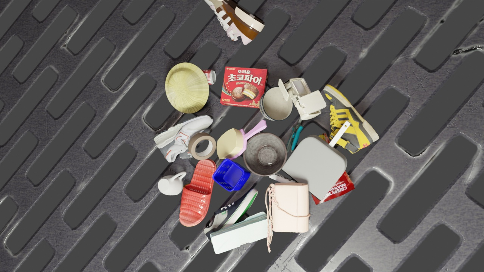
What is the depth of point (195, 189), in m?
1.181
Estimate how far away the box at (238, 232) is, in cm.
111.4
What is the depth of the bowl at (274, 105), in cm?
117.9
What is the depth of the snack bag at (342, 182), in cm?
112.7
